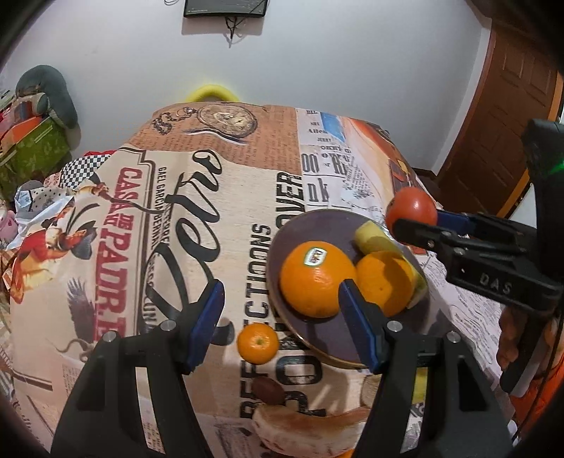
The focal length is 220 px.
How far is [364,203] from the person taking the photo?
0.329m

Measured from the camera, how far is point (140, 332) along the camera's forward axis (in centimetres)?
14.1

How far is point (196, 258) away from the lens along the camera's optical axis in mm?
210

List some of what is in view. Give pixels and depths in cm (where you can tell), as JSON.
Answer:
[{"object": "sticker", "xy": [316, 256], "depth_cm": 16.4}, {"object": "small mandarin", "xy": [256, 343], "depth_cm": 14.6}, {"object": "dark round plate", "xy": [328, 338], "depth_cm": 16.9}, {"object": "printed newspaper-style cloth", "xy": [169, 218], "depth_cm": 22.2}, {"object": "wooden door", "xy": [511, 105]}]

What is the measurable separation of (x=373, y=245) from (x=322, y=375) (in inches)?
5.87

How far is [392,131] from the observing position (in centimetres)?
142.4

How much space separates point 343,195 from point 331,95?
1122 mm

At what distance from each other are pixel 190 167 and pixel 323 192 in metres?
0.204

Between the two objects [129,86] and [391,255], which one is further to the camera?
[129,86]

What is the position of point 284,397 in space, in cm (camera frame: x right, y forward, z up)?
(0.2, 13.2, -13.4)

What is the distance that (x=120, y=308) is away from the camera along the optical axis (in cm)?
15.2

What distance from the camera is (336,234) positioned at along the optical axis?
10.29 inches

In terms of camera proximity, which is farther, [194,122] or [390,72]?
[390,72]

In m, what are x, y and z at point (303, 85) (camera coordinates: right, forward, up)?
(0.120, 1.059, 0.818)

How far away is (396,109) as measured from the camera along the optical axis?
4.172ft

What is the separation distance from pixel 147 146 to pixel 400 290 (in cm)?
41.7

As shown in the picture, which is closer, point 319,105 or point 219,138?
point 219,138

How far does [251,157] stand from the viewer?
1.156ft
